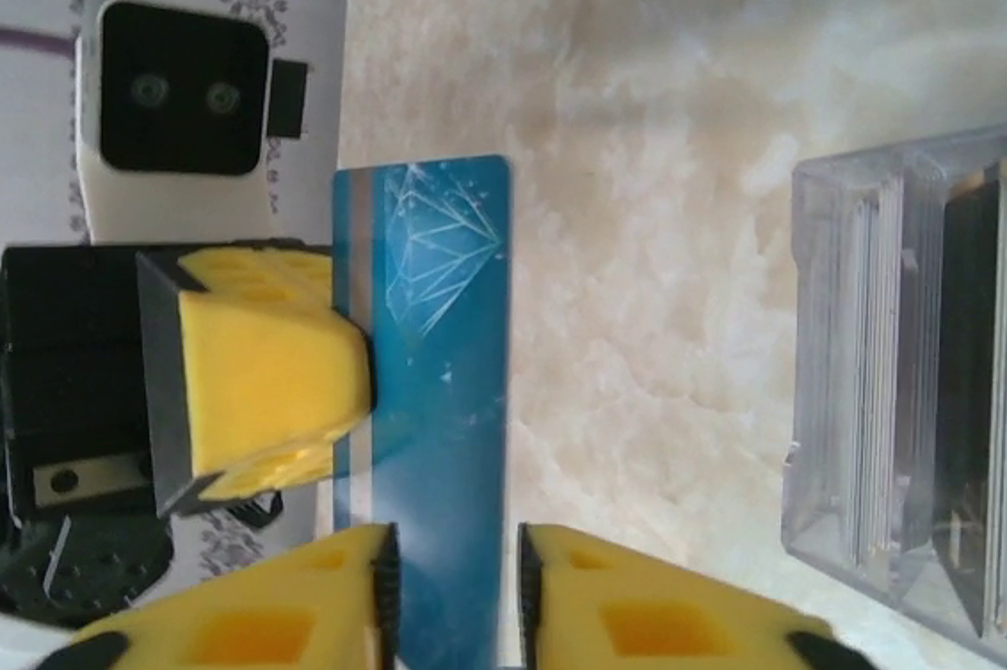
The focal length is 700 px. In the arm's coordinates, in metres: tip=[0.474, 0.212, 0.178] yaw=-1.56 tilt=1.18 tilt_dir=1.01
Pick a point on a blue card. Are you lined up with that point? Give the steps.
Blue card: pixel (442, 375)
Spot straight below the gripper: (494, 552)
Gap right in the image ~ -0.009 m
Gap up in the image ~ 0.024 m
Image right, in the arm's axes = (cos(yaw), sin(yaw)) = (cos(-1.56), sin(-1.56)) = (0.011, -1.000)
Image up, in the arm's axes = (-sin(yaw), cos(yaw)) = (1.000, 0.011)
Move = gap right * image right + gap up * image up = -0.009 * (0.011, -1.000) + 0.024 * (1.000, 0.011) = (0.024, 0.009) m
Target = tip + move = (0.474, 0.212) + (0.024, 0.009) = (0.498, 0.221) m
Distance to move = sqrt(0.024**2 + 0.009**2) = 0.026 m
Lined up (within 0.02 m)? 0.026 >= 0.02, so no
